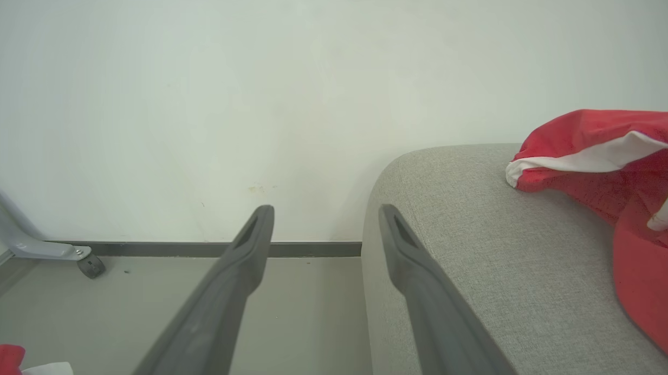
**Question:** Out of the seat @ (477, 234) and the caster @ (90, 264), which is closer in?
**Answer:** The seat.

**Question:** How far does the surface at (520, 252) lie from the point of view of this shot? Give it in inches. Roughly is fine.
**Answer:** 9 inches.

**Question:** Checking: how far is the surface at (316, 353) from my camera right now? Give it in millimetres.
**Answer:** 484 millimetres.

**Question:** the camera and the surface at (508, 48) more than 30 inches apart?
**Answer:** No.

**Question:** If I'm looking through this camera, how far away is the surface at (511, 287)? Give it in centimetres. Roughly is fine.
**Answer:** 20 centimetres.

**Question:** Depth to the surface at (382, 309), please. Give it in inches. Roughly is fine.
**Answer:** 12 inches.

